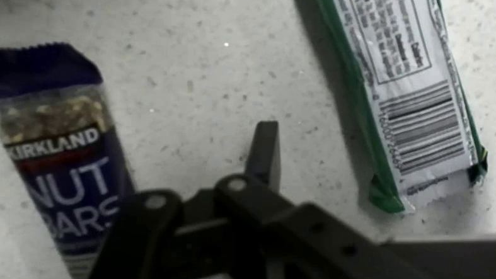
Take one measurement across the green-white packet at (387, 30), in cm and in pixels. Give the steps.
True span ≈ 3.7 cm
Edges: (334, 45), (442, 16)
Apparent span = √((442 - 334)² + (45 - 16)²) = 112 px
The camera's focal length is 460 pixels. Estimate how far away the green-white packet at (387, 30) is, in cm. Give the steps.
Distance from the camera = focal length × true span / apparent span = 460 × 3.7 / 112 = 15.2 cm
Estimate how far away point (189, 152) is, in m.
0.180
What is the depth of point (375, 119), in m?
0.161
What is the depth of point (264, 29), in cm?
16.9
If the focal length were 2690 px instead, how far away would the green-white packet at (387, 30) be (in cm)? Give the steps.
Distance from the camera = focal length × true span / apparent span = 2690 × 3.7 / 112 = 88.9 cm
